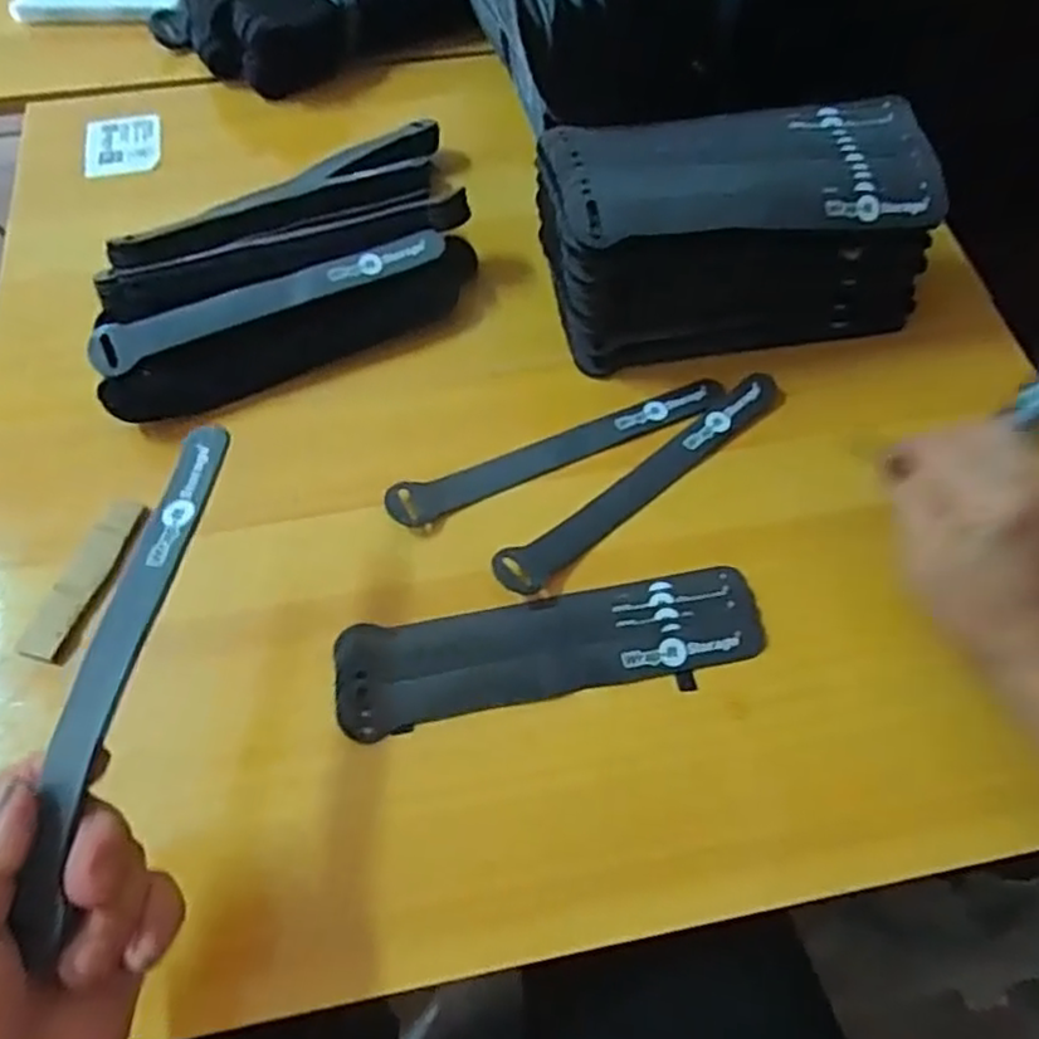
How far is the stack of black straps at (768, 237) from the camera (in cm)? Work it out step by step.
Edges: (543, 250), (947, 211)
Physical span ≈ 22.2 cm
Span in pixels = √((947 - 543)² + (250 - 211)²) = 406 px
Focal length ≈ 820 px
Distance from the camera = focal length · physical span / span in pixels = 820 · 22.2 / 406 = 44.8 cm
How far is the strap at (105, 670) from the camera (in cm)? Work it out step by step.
Edges: (199, 426), (25, 970)
Physical span ≈ 20.4 cm
Span in pixels = √((199 - 25)² + (970 - 426)²) = 571 px
Distance from the camera = focal length · physical span / span in pixels = 820 · 20.4 / 571 = 29.3 cm
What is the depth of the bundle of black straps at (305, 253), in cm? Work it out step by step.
Edges: (87, 356), (468, 204)
Physical span ≈ 24.2 cm
Span in pixels = √((468 - 87)² + (356 - 204)²) = 410 px
Distance from the camera = focal length · physical span / span in pixels = 820 · 24.2 / 410 = 48.4 cm
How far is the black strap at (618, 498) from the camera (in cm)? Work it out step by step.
Edges: (501, 584), (779, 390)
Physical span ≈ 17.7 cm
Span in pixels = √((779 - 501)² + (584 - 390)²) = 339 px
Distance from the camera = focal length · physical span / span in pixels = 820 · 17.7 / 339 = 42.8 cm
